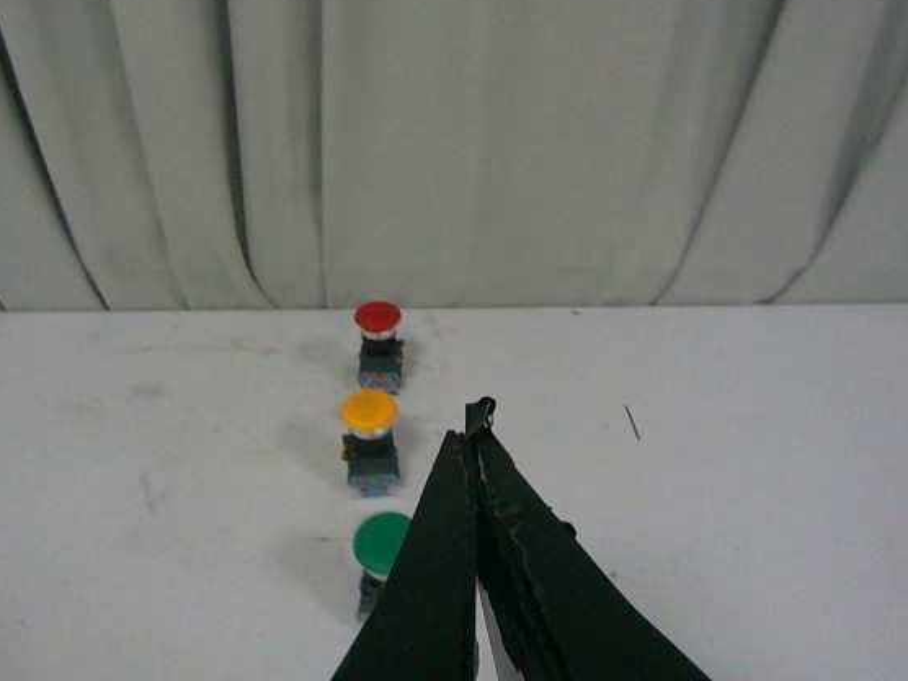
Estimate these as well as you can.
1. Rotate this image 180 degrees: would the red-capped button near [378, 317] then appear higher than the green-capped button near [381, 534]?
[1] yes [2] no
2
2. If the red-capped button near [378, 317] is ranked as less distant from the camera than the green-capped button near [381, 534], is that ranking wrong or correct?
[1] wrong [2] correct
1
